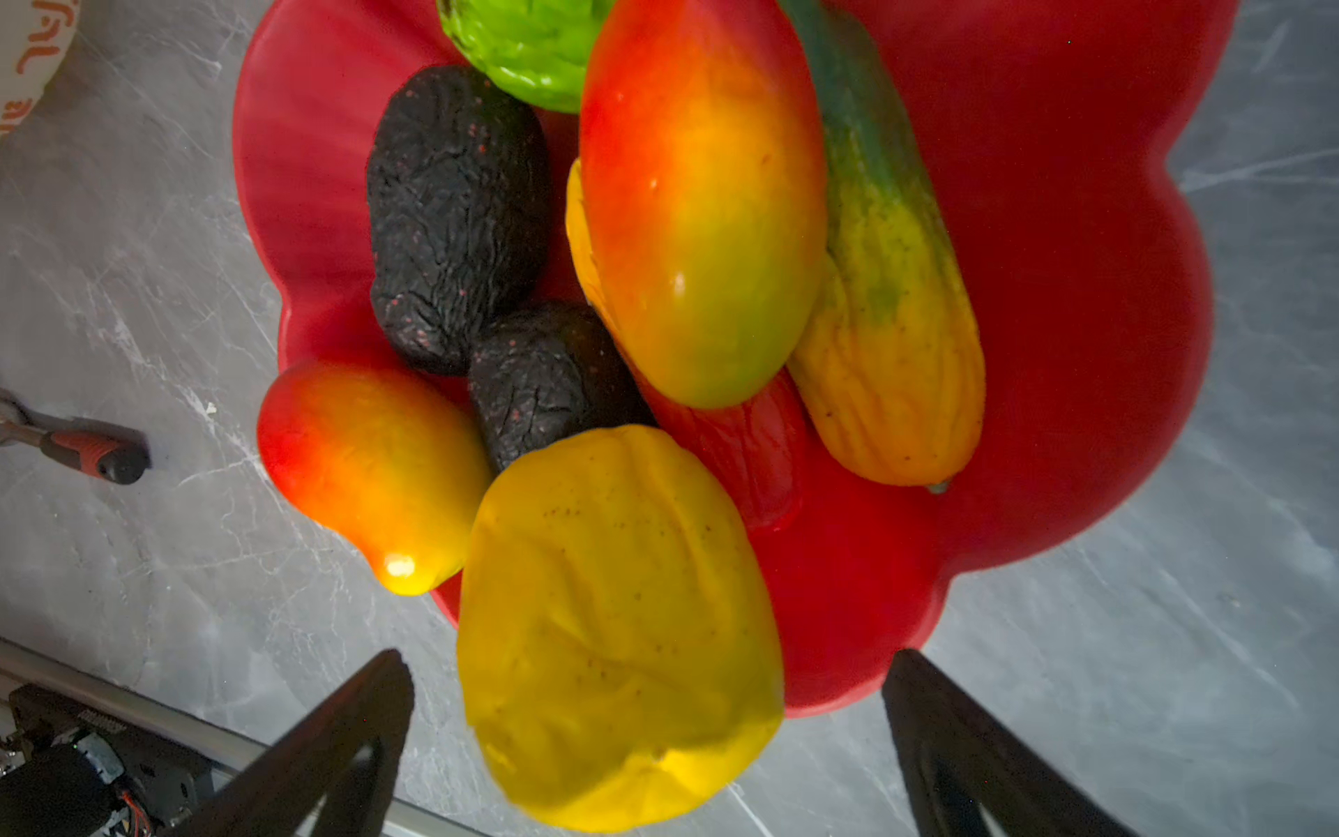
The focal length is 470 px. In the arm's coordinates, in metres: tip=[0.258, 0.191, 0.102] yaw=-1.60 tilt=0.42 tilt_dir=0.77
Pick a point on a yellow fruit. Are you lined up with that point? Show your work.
Yellow fruit: pixel (621, 646)
Where the gripper would land: (648, 673)
Gap right in the image ≈ 0.001 m
Gap up in the image ≈ 0.016 m
Image right, in the arm's axes = (cos(yaw), sin(yaw)) = (cos(-1.60), sin(-1.60)) = (-0.029, -1.000)
Image up, in the arm's axes = (-sin(yaw), cos(yaw)) = (1.000, -0.029)
Move = gap right × image right + gap up × image up = 0.001 × (-0.029, -1.000) + 0.016 × (1.000, -0.029) = (0.016, -0.001) m
Goal = tip + move = (0.258, 0.191) + (0.016, -0.001) = (0.274, 0.190) m
Length of the move = √(0.016² + (-0.001)²) = 0.016 m
Lined up (within 0.02 m)? 0.016 < 0.02, so yes
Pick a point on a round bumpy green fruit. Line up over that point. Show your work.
Round bumpy green fruit: pixel (527, 42)
Where the gripper would land: (648, 673)
Gap right in the image ≈ -0.036 m
Gap up in the image ≈ 0.123 m
Image right, in the arm's axes = (cos(yaw), sin(yaw)) = (cos(-1.60), sin(-1.60)) = (-0.029, -1.000)
Image up, in the arm's axes = (-sin(yaw), cos(yaw)) = (1.000, -0.029)
Move = gap right × image right + gap up × image up = -0.036 × (-0.029, -1.000) + 0.123 × (1.000, -0.029) = (0.124, 0.032) m
Goal = tip + move = (0.258, 0.191) + (0.124, 0.032) = (0.382, 0.223) m
Length of the move = √(0.124² + 0.032²) = 0.128 m
Lined up to begin with (within 0.02 m)? 0.128 ≥ 0.02, so no
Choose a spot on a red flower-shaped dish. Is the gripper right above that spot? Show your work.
Red flower-shaped dish: pixel (1048, 91)
Where the gripper would land: (648, 673)
Gap right in the image ≈ 0.078 m
Gap up in the image ≈ 0.112 m
Image right, in the arm's axes = (cos(yaw), sin(yaw)) = (cos(-1.60), sin(-1.60)) = (-0.029, -1.000)
Image up, in the arm's axes = (-sin(yaw), cos(yaw)) = (1.000, -0.029)
Move = gap right × image right + gap up × image up = 0.078 × (-0.029, -1.000) + 0.112 × (1.000, -0.029) = (0.110, -0.081) m
Goal = tip + move = (0.258, 0.191) + (0.110, -0.081) = (0.368, 0.110) m
Length of the move = √(0.110² + (-0.081)²) = 0.137 m
Lined up (within 0.02 m)? 0.137 ≥ 0.02, so no
